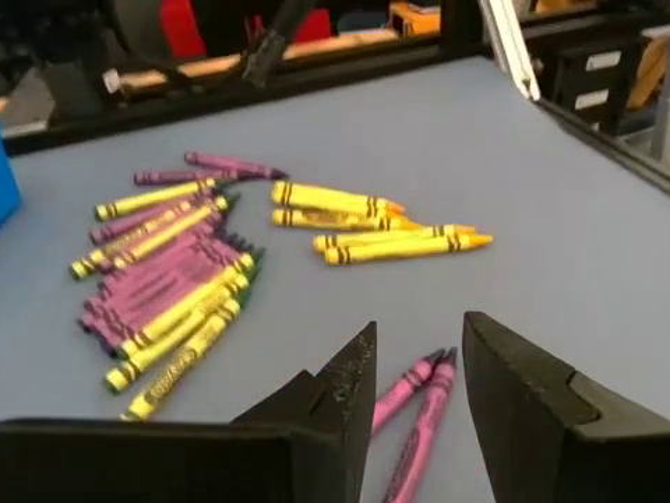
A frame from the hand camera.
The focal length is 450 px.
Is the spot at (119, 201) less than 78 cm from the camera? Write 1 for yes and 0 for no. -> 1
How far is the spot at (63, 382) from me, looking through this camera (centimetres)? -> 21.2 cm
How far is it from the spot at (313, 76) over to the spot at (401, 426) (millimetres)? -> 353 mm
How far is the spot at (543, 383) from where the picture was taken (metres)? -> 0.066 m
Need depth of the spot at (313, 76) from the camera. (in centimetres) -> 43.3 cm
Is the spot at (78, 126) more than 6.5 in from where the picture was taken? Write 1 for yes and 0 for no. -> 1
